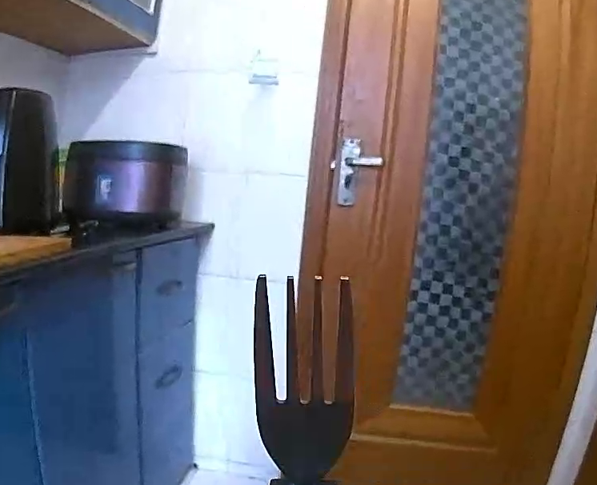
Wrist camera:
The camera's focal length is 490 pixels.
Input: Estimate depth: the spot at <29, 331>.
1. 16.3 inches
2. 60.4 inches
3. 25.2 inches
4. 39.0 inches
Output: 3. 25.2 inches
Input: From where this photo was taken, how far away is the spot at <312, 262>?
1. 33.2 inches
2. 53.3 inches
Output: 2. 53.3 inches
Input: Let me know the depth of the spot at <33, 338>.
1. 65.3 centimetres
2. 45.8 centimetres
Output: 1. 65.3 centimetres
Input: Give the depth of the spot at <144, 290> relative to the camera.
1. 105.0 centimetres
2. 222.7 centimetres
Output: 1. 105.0 centimetres
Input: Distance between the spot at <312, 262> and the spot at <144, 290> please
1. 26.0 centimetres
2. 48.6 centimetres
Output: 2. 48.6 centimetres
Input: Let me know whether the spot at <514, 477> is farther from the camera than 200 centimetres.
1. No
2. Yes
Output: 1. No
